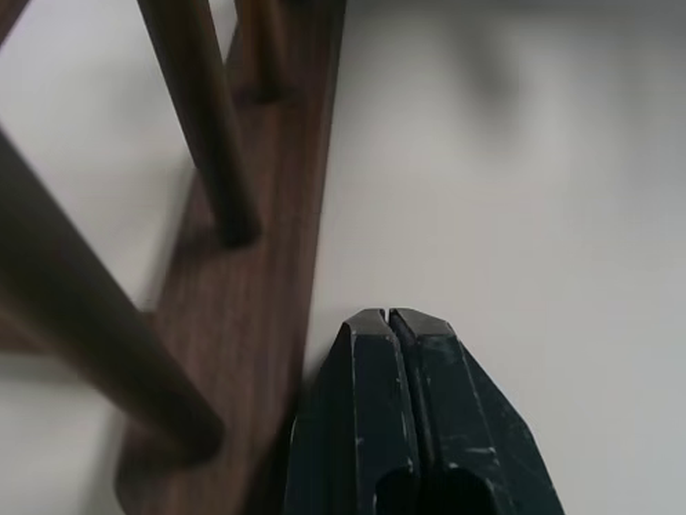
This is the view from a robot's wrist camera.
Could you check which is nearer to the camera, the surface at column 478, row 399 or the surface at column 496, row 98?
A) the surface at column 478, row 399 B) the surface at column 496, row 98
A) the surface at column 478, row 399

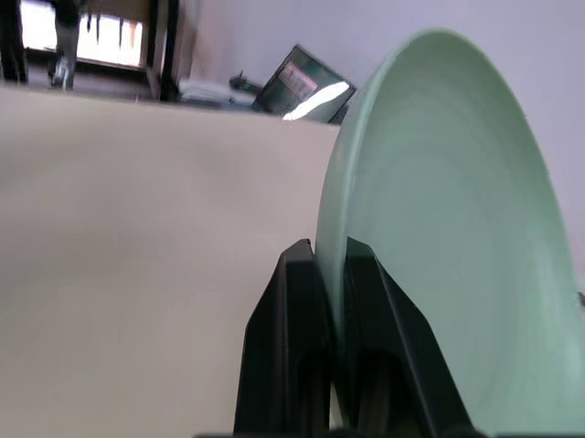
Could you check which is nearer to the camera, the surface at column 331, row 273 or the surface at column 502, row 328?
A) the surface at column 502, row 328 B) the surface at column 331, row 273
B) the surface at column 331, row 273

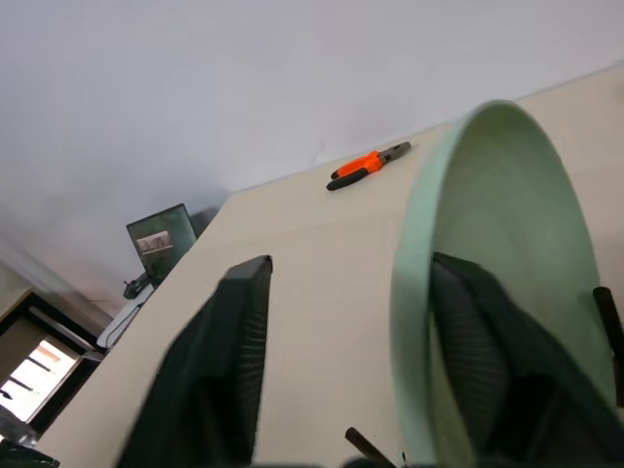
Could you check which is nearer to the camera, the surface at column 465, row 276 or the surface at column 605, row 351?
A) the surface at column 605, row 351 B) the surface at column 465, row 276
B) the surface at column 465, row 276

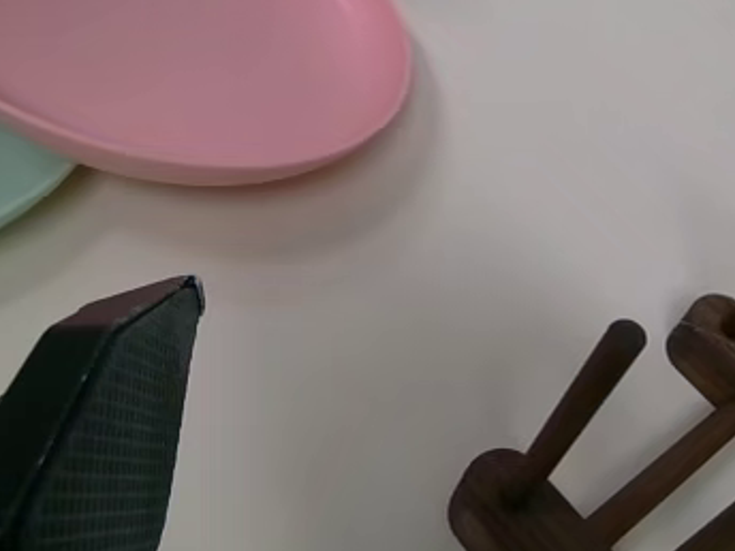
Could you check which is nearer to the camera, the surface at column 372, row 498 or the surface at column 550, row 253?
A) the surface at column 372, row 498 B) the surface at column 550, row 253
A) the surface at column 372, row 498

